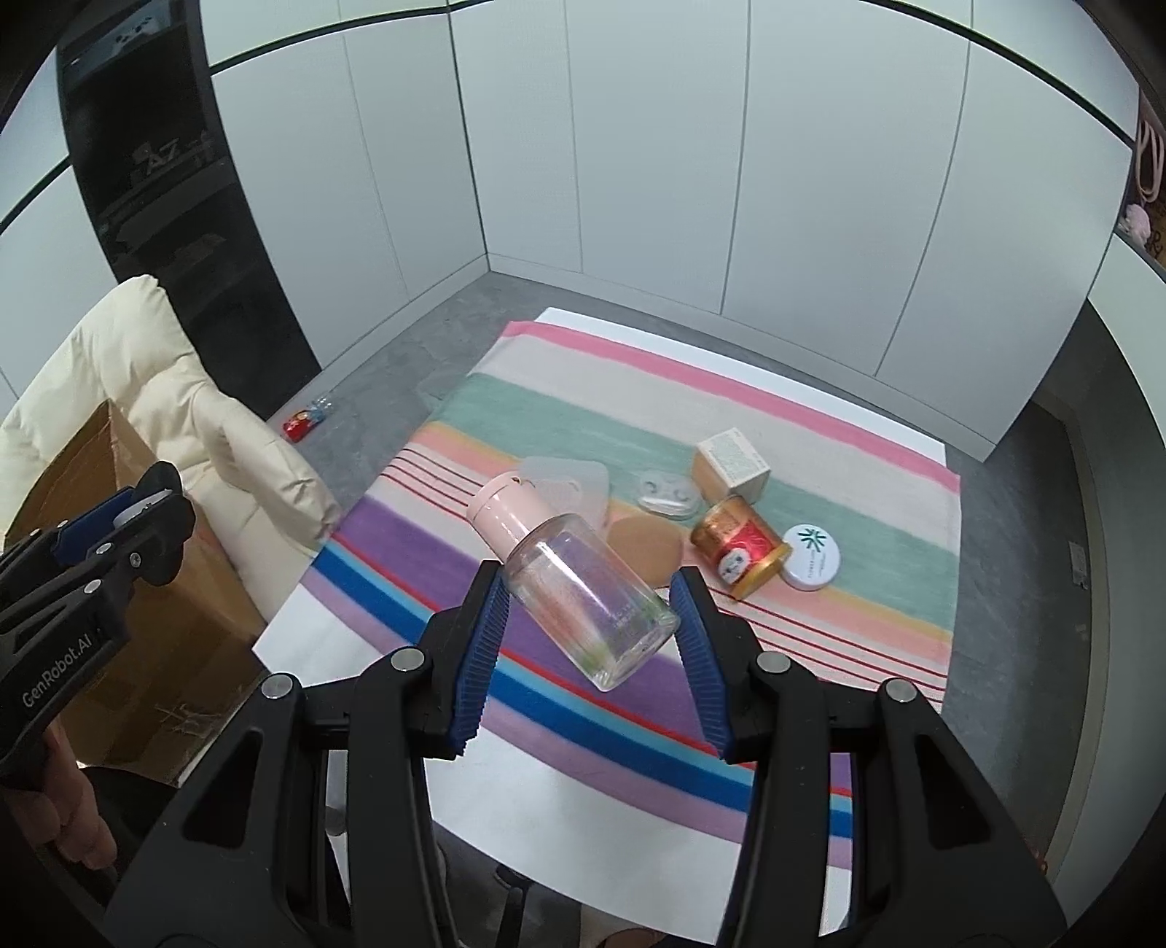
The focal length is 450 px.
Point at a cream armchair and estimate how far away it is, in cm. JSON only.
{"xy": [269, 508], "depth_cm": 40.1}
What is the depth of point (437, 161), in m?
1.127
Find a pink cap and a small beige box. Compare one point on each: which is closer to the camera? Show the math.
Pink cap: at (508, 508), depth ≈ 11.1 cm
Small beige box: at (726, 465), depth ≈ 34.5 cm
Depths: 11.1 < 34.5
Closer to the camera: pink cap
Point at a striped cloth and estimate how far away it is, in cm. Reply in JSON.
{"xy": [552, 389], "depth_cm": 48.0}
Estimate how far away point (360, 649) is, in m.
0.311
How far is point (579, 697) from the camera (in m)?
0.288
